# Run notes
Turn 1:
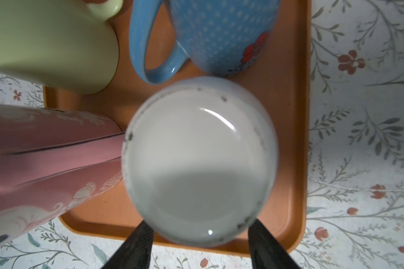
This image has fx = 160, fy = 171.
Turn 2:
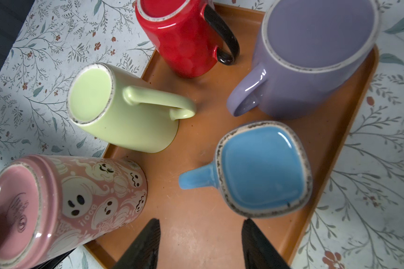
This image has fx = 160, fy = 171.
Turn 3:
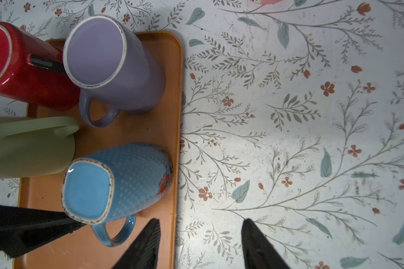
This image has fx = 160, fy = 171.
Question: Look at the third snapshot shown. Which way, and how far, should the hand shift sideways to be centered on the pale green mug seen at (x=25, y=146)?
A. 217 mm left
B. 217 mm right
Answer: A

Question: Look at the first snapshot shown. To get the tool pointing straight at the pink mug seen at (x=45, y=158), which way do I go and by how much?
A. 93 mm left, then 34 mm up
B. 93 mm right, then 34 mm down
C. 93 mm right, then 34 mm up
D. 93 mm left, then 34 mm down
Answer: A

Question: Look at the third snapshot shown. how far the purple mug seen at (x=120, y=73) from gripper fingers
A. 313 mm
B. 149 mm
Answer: B

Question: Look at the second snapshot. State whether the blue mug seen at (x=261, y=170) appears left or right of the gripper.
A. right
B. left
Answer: A

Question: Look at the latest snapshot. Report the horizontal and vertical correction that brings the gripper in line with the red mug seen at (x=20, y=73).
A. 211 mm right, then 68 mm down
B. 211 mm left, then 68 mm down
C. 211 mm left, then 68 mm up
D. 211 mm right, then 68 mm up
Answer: C

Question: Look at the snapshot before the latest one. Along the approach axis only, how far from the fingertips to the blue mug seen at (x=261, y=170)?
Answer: 12 mm.

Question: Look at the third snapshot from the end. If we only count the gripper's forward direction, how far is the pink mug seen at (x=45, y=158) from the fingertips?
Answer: 19 mm.

